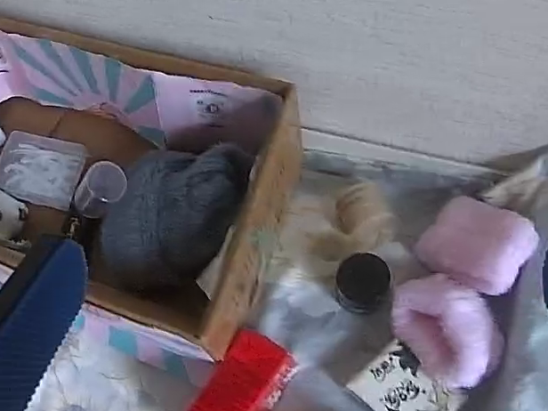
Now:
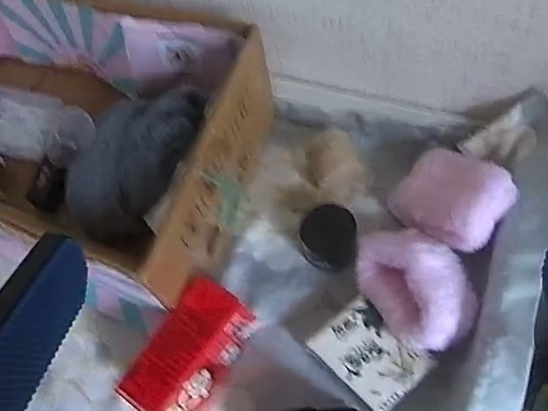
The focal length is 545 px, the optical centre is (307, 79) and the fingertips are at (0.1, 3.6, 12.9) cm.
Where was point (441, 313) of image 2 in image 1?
[475, 355]
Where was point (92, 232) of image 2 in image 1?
[130, 285]
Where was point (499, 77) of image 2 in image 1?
[524, 133]
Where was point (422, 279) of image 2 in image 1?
[456, 325]
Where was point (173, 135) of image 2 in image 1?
[216, 195]
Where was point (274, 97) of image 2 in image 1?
[303, 148]
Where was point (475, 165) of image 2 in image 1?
[500, 215]
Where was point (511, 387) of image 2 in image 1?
out of view
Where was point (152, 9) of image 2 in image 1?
[183, 63]
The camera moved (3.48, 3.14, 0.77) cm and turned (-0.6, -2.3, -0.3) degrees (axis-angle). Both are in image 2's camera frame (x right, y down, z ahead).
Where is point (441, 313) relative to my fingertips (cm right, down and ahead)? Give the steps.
In image 1: (475, 355)
Lens distortion: too large to triangulate
Depth ≈ 26.6 cm
Right of the camera ≈ 7.2 cm
Down from the camera ≈ 12.5 cm
Offset = (right, down, depth) − fingertips = (7.2, 12.5, 26.6) − (0.1, 3.6, 12.9) = (7.1, 8.9, 13.7) cm
Between the fingers? no
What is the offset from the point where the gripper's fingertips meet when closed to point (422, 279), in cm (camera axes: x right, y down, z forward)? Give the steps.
In image 1: (456, 325)
Lens distortion: too large to triangulate
Depth ≈ 27.5 cm
Right of the camera ≈ 6.2 cm
Down from the camera ≈ 10.8 cm
Offset = (right, down, depth) − fingertips = (6.2, 10.8, 27.5) − (0.1, 3.6, 12.9) = (6.1, 7.2, 14.6) cm
Between the fingers? no
